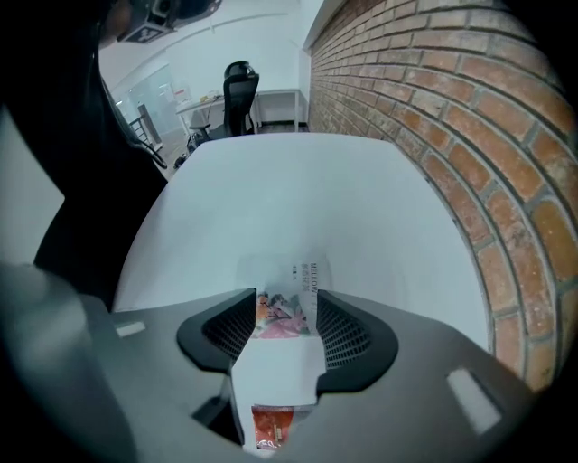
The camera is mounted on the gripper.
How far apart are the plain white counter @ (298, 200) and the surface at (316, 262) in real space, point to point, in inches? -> About 3.8in
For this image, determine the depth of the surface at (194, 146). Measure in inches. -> About 57.9in
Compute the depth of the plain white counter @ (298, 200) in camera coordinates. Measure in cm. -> About 19.9cm
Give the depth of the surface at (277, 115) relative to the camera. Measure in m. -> About 2.292m
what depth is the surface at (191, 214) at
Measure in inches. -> About 7.6in
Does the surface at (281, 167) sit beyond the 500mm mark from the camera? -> Nope
